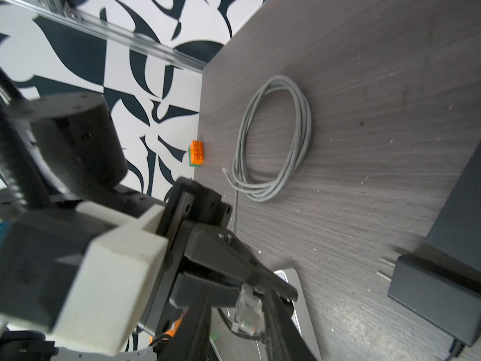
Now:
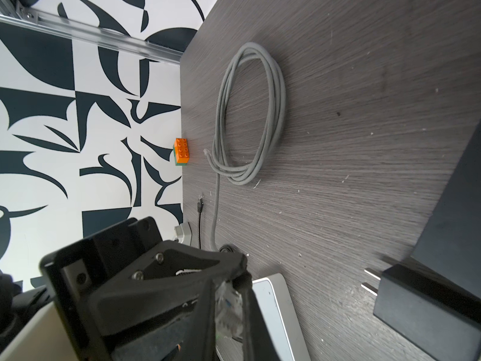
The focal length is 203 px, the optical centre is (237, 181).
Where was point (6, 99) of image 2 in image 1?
[40, 87]
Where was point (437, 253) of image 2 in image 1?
[448, 238]
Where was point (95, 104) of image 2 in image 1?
[120, 101]
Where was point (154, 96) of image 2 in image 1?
[174, 100]
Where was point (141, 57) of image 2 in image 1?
[167, 63]
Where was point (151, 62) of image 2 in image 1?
[175, 69]
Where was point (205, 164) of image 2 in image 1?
[220, 166]
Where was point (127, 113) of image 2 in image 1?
[148, 113]
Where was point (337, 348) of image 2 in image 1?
[347, 336]
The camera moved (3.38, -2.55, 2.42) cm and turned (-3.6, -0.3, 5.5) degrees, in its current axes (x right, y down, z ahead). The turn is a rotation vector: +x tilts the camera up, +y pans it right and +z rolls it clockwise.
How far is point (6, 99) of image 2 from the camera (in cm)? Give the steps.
Same point in image 1: (40, 87)
Lens distortion: small, but non-square pixels can throw off triangulation
Depth ≈ 51.8 cm
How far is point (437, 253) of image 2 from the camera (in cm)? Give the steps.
Same point in image 1: (448, 238)
Lens distortion: small, but non-square pixels can throw off triangulation
Depth ≈ 11.8 cm
